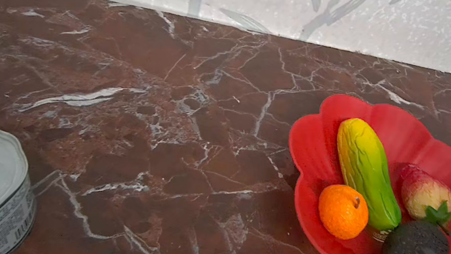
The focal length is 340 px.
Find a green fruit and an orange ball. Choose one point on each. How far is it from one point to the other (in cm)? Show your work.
Green fruit: at (364, 163), depth ≈ 36.8 cm
Orange ball: at (344, 209), depth ≈ 32.7 cm
Gap across the image ≈ 4.5 cm
Depth gap = 36.8 − 32.7 = 4.1 cm
Distance = √(gap across the image² + depth gap²) = √(4.5² + 4.1²) = 6.1 cm
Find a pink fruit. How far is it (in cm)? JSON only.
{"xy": [427, 199], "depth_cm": 37.2}
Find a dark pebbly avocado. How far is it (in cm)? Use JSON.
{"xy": [417, 235], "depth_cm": 32.2}
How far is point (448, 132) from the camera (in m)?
0.54
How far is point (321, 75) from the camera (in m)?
0.54
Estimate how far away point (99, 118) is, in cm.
36.2
